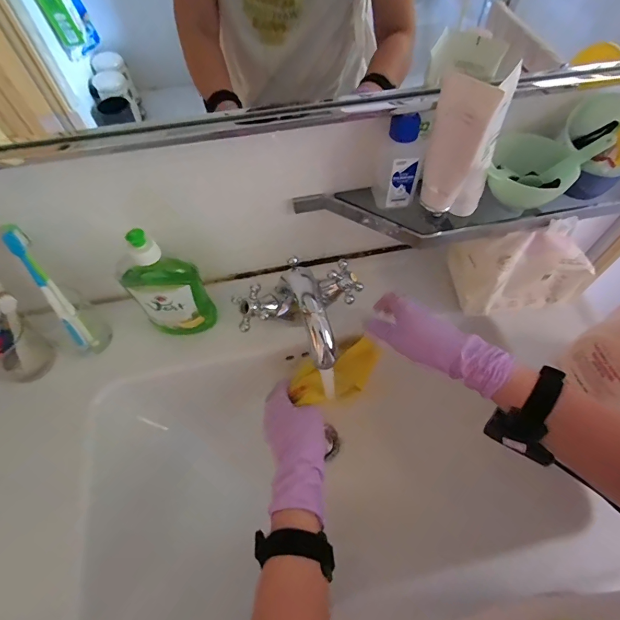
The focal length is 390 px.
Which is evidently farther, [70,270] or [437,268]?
[437,268]

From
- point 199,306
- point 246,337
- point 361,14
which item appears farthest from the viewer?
point 361,14

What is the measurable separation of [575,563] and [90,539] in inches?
21.20

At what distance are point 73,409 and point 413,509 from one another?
531 mm

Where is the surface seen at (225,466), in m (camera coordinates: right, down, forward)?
(-0.123, 0.230, 0.590)

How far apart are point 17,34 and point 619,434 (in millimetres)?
2102

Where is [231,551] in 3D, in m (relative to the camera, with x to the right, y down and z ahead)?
(-0.100, 0.311, 0.518)

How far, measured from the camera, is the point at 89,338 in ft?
1.783

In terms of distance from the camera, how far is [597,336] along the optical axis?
457 millimetres

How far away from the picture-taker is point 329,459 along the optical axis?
0.639 m

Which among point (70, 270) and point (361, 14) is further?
point (361, 14)

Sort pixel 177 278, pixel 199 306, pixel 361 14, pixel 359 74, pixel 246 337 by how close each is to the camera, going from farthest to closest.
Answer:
pixel 359 74, pixel 361 14, pixel 246 337, pixel 199 306, pixel 177 278

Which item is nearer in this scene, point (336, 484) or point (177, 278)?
point (177, 278)

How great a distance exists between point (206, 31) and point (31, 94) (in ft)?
4.569

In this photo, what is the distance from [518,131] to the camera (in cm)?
49.4

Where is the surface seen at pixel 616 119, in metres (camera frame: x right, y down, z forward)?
(0.372, -0.230, 0.451)

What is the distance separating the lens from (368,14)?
742 millimetres

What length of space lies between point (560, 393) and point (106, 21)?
103.03 inches

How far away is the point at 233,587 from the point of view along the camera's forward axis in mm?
481

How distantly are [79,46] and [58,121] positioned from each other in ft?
1.238

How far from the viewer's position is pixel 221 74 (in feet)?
2.429

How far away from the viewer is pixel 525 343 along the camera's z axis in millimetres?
565

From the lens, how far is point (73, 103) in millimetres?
1706
